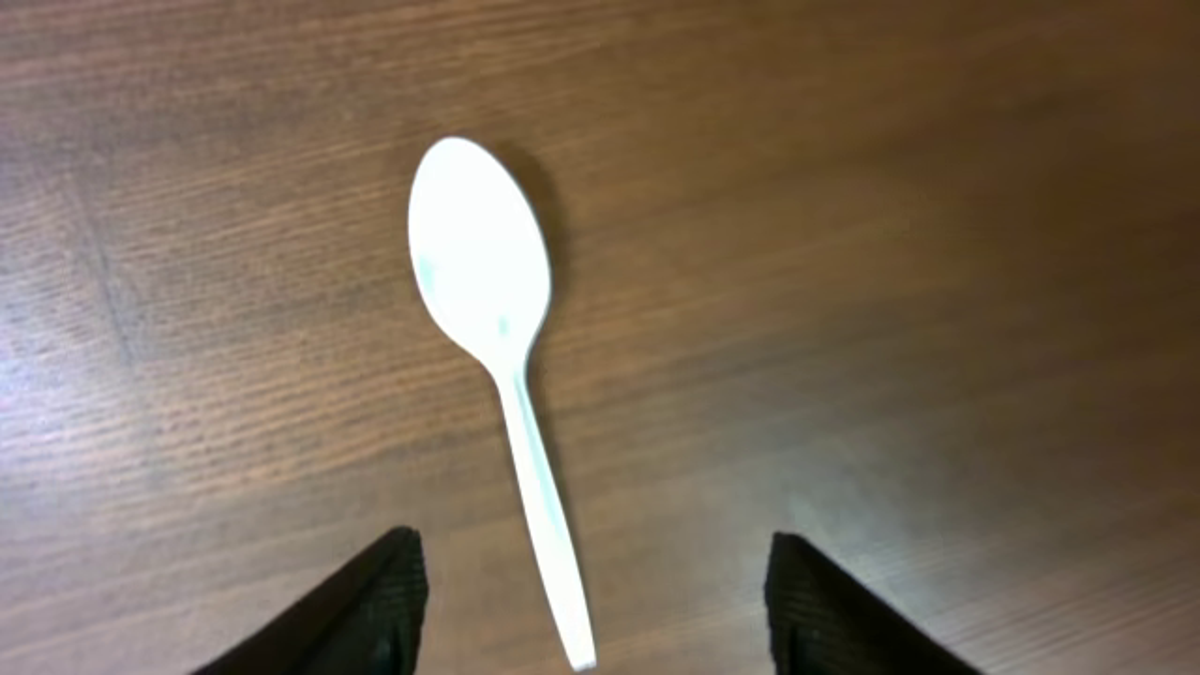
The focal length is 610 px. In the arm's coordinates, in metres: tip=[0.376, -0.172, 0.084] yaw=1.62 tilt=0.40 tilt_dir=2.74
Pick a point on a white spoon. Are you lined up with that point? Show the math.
White spoon: pixel (480, 265)
Where the gripper would land: (540, 426)
Offset right in the image ≈ -0.018 m
Offset up in the image ≈ 0.049 m
Image right, in the arm's axes = (cos(yaw), sin(yaw)) = (cos(1.62), sin(1.62)) = (-0.049, 0.999)
Image up, in the arm's axes = (-sin(yaw), cos(yaw)) = (-0.999, -0.049)
Move = offset right × image right + offset up × image up = -0.018 × (-0.049, 0.999) + 0.049 × (-0.999, -0.049) = (-0.048, -0.020) m
New position = tip + move = (0.376, -0.172) + (-0.048, -0.020) = (0.328, -0.192) m
Distance to move = √((-0.048)² + (-0.020)²) = 0.052 m
Lined up (within 0.02 m)? 0.052 ≥ 0.02, so no
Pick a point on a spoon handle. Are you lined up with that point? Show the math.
Spoon handle: pixel (535, 479)
Where the gripper would land: (540, 426)
Offset right in the image ≈ -0.002 m
Offset up in the image ≈ -0.017 m
Image right, in the arm's axes = (cos(yaw), sin(yaw)) = (cos(1.62), sin(1.62)) = (-0.049, 0.999)
Image up, in the arm's axes = (-sin(yaw), cos(yaw)) = (-0.999, -0.049)
Move = offset right × image right + offset up × image up = -0.002 × (-0.049, 0.999) + (-0.017) × (-0.999, -0.049) = (0.017, -0.001) m
New position = tip + move = (0.376, -0.172) + (0.017, -0.001) = (0.393, -0.173) m
Distance to move = √(0.017² + (-0.001)²) = 0.017 m
Lined up (within 0.02 m)? 0.017 < 0.02, so yes
